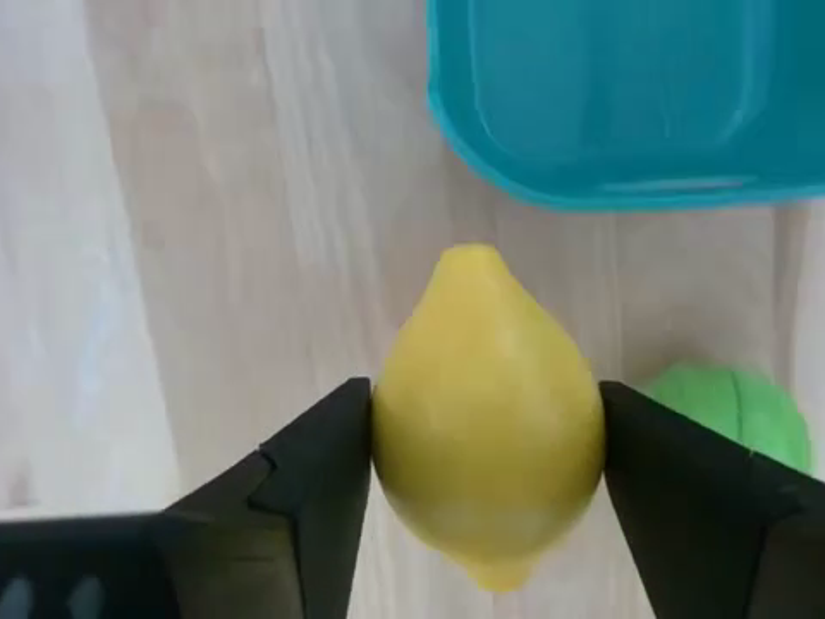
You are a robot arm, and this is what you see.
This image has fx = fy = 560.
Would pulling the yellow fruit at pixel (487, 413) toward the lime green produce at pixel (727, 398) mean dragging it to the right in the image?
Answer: yes
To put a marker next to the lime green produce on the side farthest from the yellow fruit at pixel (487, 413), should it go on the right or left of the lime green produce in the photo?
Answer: right
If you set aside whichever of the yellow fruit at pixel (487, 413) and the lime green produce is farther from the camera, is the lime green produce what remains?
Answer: no
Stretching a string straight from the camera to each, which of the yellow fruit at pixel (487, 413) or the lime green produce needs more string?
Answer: the lime green produce
